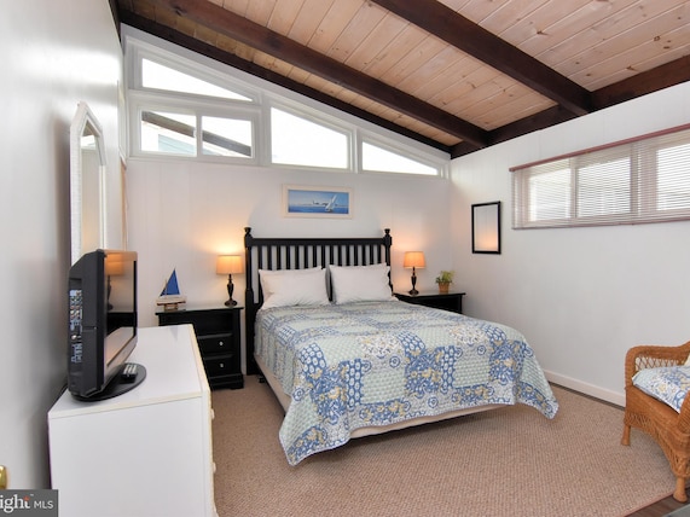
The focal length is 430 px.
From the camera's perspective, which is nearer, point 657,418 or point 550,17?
point 657,418

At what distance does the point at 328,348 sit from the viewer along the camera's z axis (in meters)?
2.52

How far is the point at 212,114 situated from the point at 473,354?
335cm

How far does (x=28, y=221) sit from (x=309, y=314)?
2.45 meters

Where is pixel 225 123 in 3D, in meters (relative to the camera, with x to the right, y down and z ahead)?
(-1.20, -1.36, 4.37)

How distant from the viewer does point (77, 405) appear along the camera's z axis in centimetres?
140

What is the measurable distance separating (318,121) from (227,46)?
1129 mm

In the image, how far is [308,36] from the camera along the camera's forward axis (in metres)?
3.59

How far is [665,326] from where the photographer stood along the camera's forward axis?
297cm

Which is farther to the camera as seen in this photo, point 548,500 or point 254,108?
point 254,108

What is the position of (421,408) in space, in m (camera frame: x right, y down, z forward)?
(0.47, 0.93, 2.62)

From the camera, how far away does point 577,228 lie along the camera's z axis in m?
3.61

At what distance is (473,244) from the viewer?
484 cm

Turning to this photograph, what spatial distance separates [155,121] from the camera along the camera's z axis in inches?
162

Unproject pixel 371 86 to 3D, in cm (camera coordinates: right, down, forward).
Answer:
(25, -162, 403)

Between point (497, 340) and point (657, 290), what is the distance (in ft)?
4.23

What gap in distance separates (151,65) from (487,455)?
433 centimetres

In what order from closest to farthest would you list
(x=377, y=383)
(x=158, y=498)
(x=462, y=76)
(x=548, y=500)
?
1. (x=158, y=498)
2. (x=548, y=500)
3. (x=377, y=383)
4. (x=462, y=76)

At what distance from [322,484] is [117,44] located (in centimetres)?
338

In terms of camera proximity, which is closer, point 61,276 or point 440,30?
point 61,276

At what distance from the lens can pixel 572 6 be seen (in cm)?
259

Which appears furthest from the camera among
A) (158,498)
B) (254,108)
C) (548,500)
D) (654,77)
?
(254,108)

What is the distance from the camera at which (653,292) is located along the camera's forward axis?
3.04 meters
